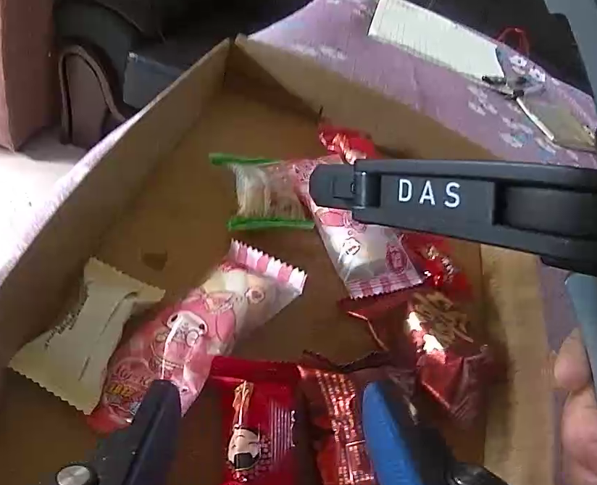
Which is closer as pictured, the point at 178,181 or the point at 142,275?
the point at 142,275

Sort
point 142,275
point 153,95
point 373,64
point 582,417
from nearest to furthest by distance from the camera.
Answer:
1. point 582,417
2. point 142,275
3. point 373,64
4. point 153,95

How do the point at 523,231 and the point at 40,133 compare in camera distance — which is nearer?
the point at 523,231

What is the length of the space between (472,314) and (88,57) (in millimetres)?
1247

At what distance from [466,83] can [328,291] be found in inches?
14.99

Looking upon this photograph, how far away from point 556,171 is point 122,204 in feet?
0.57

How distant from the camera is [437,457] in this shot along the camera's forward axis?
82 mm

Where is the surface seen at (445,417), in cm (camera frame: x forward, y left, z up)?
(18.0, -6.6, -7.6)

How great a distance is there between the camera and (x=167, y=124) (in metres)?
0.22

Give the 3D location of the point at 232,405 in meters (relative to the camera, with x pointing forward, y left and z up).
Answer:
(0.141, 0.022, -0.054)

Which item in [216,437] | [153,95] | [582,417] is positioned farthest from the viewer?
[153,95]

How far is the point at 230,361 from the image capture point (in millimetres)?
147

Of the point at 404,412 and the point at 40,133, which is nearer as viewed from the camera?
the point at 404,412

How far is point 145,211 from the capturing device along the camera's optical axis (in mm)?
201

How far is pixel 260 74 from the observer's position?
0.28 meters

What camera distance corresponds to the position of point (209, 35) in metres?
1.17

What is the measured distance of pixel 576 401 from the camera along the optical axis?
109 millimetres

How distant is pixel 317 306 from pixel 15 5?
120.7cm

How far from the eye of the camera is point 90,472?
0.07m

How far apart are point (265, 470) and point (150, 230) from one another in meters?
0.12

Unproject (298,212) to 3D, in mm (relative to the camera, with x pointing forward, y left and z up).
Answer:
(212, 0, 14)

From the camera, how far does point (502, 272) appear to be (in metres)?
0.24

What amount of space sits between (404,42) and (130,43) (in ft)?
2.77
